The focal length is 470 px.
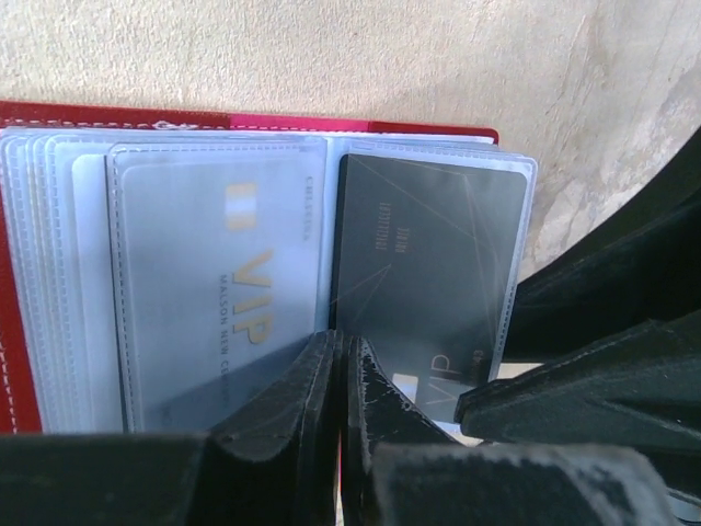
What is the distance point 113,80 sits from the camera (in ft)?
0.35

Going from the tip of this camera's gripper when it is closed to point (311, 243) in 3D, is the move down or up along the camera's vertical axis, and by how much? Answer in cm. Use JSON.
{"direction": "up", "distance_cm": 3.0}

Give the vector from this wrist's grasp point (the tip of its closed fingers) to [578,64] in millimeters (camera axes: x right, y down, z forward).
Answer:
(99, -110, 48)

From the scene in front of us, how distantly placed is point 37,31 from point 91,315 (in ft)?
0.20

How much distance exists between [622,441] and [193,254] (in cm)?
12.7

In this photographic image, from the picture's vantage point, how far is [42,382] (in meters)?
0.11

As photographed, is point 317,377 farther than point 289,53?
No

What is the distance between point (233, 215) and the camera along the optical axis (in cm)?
11.6

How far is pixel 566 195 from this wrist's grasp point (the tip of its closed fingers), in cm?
14.3

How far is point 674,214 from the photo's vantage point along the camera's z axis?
0.13 m

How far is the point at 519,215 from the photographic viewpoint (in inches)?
5.05

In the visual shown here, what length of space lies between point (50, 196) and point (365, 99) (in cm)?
9.0

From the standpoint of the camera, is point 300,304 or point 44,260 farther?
point 300,304

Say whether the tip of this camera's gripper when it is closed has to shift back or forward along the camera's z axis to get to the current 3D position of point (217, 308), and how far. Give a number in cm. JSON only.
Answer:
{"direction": "back", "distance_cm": 2.9}

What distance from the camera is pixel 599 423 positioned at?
128 mm

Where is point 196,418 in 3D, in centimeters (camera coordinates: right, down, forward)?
(-4.0, 4.0, 12.3)

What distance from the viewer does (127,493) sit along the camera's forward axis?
0.03 meters

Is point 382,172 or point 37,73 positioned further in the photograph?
point 382,172

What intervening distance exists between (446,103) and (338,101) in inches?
1.73

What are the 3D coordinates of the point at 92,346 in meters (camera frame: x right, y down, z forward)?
(-0.057, 0.018, 0.106)

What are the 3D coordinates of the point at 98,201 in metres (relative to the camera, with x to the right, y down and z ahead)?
(-0.051, -0.012, 0.096)

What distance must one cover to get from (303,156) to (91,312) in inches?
2.44

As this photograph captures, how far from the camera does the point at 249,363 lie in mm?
131

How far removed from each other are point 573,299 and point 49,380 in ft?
0.47

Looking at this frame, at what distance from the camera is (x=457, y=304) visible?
140mm
